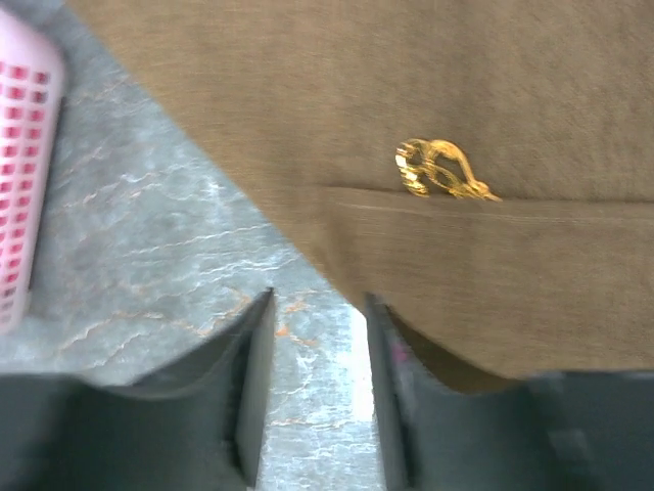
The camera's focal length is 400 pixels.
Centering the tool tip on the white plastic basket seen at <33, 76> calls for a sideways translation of 15.2 cm to the left.
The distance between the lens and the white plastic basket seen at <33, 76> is 21.0 cm.
